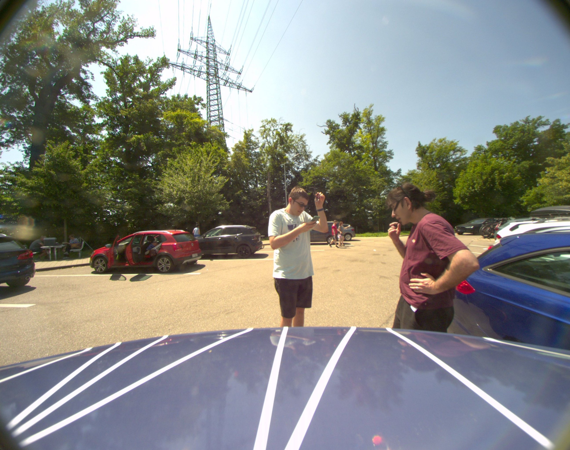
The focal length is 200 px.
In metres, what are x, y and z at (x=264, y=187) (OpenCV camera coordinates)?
(-2.76, -5.02, 25.45)

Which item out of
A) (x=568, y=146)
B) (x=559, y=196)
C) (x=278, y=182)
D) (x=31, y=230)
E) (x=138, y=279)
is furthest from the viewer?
(x=278, y=182)

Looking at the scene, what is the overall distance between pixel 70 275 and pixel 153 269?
3.63 meters

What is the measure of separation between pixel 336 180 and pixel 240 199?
46.7ft

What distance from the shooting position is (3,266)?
5.04 meters

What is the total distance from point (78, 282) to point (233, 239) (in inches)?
211

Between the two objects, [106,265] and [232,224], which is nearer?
[106,265]

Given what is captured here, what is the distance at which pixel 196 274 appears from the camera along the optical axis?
7.19 meters

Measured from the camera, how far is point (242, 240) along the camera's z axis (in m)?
9.52

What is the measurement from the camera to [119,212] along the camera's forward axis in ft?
63.7

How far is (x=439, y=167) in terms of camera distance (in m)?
37.8

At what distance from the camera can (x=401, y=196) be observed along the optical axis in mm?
33257

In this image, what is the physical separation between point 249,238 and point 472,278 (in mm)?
8857

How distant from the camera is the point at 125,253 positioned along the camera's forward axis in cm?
613

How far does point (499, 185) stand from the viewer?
23.4m

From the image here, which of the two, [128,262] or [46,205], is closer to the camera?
[128,262]

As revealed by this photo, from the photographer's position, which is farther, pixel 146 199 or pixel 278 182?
pixel 278 182

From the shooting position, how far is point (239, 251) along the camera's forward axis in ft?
31.2

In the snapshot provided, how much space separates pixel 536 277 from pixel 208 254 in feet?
32.4

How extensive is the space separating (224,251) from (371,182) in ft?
81.7

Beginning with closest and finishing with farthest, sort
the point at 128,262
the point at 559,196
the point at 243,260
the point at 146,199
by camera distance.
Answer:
the point at 128,262, the point at 243,260, the point at 559,196, the point at 146,199

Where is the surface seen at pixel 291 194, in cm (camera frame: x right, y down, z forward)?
(75, -491, 2981)

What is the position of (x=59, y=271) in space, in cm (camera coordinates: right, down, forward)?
(-916, 179, 809)
